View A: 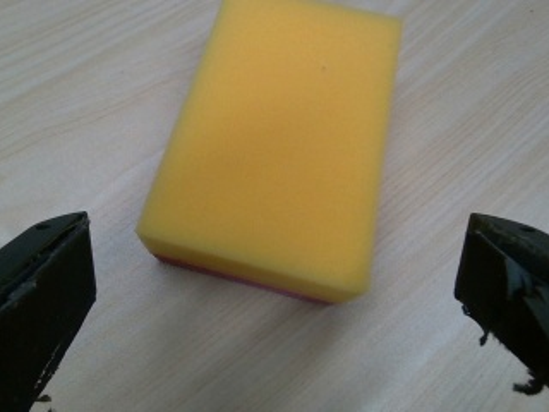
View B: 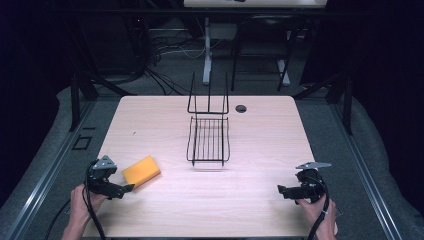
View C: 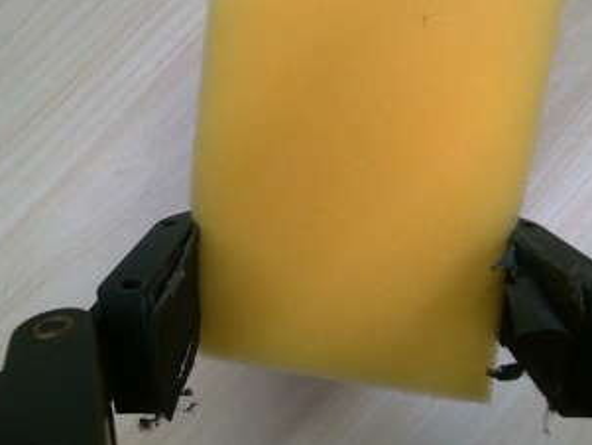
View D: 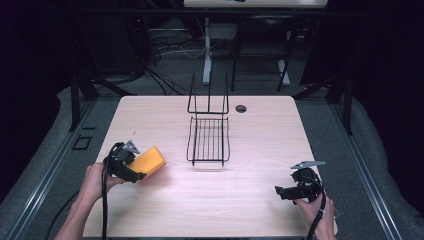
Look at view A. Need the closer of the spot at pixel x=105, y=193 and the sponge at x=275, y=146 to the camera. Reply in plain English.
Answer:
Should be the sponge at x=275, y=146.
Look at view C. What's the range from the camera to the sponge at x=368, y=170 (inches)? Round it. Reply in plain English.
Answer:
Roughly 3 inches from the viewpoint.
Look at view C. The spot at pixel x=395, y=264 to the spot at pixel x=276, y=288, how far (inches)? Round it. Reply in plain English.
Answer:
About 1 inch apart.
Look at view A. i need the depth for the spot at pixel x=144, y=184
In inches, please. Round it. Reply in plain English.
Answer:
6 inches or so.
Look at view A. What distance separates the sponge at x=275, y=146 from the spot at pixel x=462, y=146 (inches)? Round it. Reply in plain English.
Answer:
It comes to 4 inches.
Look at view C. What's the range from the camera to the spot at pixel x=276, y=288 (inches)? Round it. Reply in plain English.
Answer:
It's about 4 inches away.
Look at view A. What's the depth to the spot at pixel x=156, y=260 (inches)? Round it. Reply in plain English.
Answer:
5 inches, roughly.
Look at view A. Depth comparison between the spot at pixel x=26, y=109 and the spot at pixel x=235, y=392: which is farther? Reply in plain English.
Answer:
The spot at pixel x=26, y=109.
